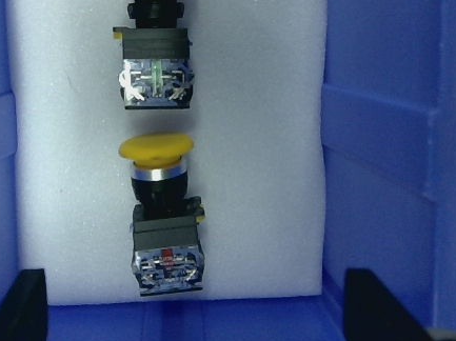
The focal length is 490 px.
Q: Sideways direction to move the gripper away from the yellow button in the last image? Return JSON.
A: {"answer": "right"}
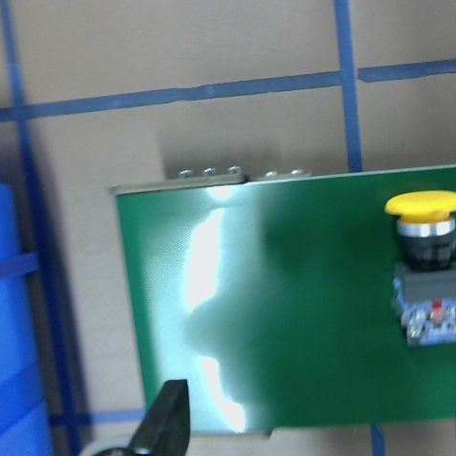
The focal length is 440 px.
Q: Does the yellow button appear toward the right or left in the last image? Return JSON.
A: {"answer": "right"}
